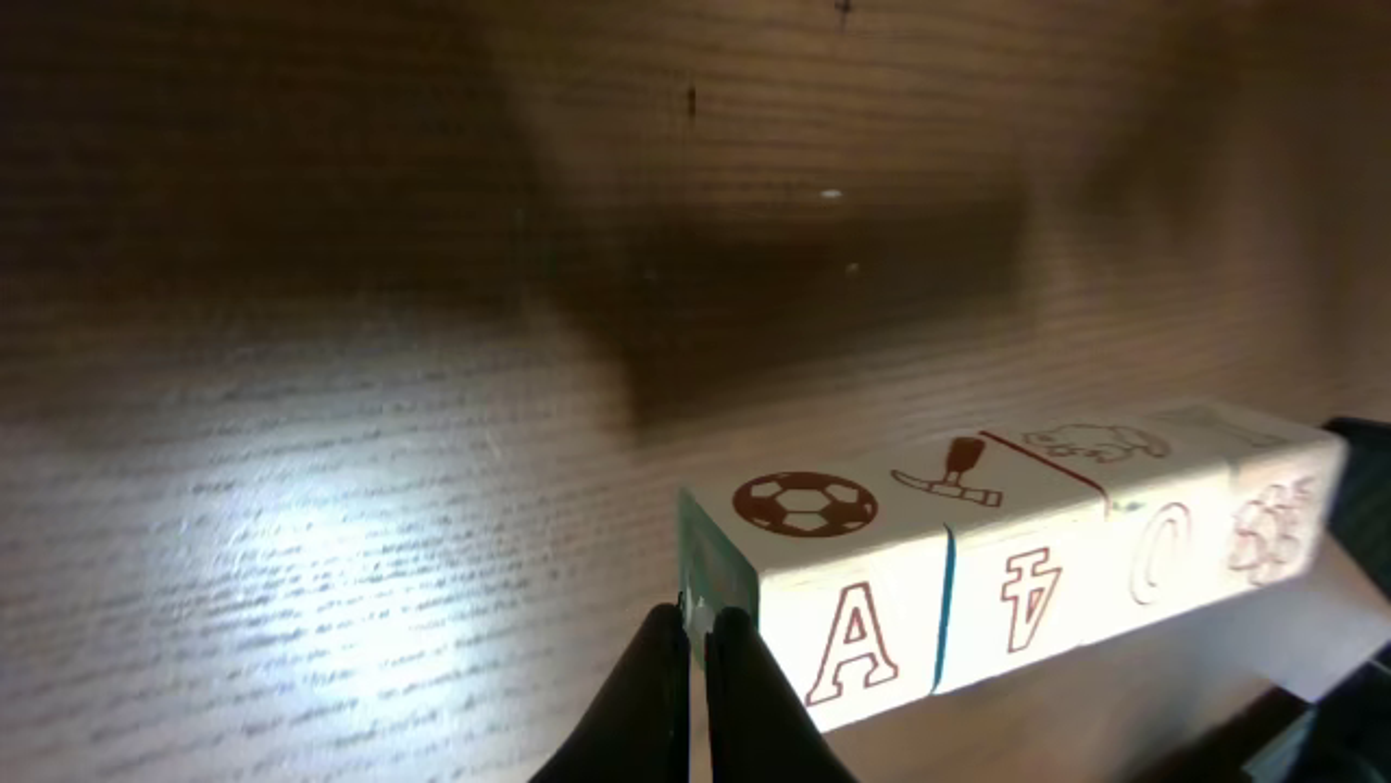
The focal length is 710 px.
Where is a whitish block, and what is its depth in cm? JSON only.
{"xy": [1283, 455], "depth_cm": 12.7}
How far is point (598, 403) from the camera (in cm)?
13.6
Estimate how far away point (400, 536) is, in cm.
12.5
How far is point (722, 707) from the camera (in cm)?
6.9
